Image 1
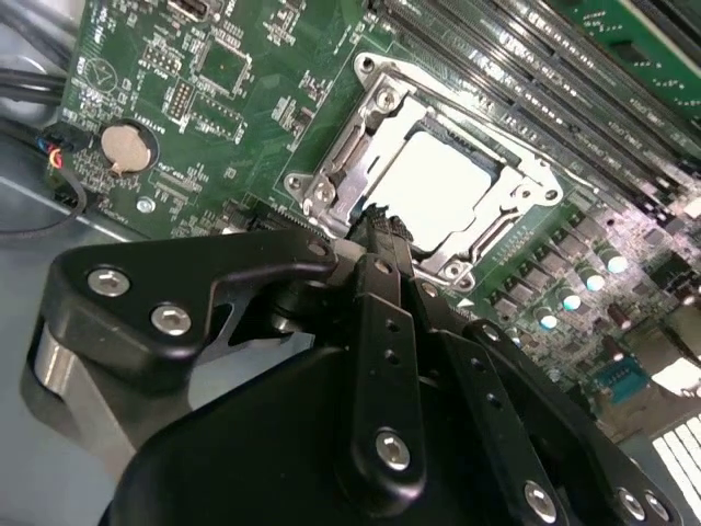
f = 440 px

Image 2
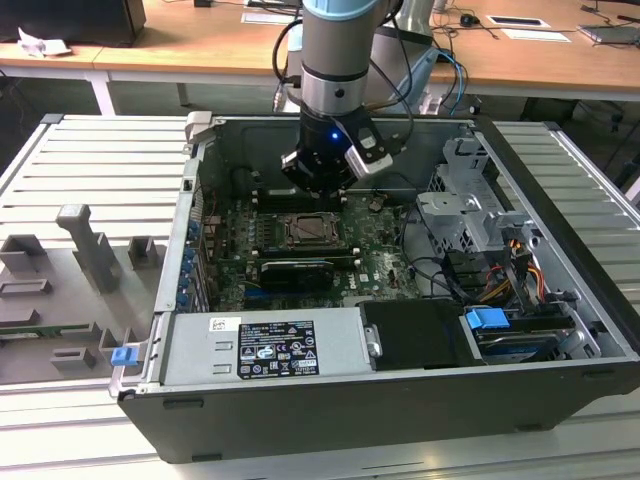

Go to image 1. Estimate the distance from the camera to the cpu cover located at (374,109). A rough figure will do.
163 mm
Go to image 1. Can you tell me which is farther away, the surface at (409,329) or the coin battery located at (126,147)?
The coin battery located at (126,147)
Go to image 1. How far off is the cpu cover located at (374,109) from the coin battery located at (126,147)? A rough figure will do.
101 mm
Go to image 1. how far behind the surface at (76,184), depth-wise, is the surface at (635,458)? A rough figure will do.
39 mm
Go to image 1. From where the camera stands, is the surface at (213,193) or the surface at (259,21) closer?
The surface at (259,21)
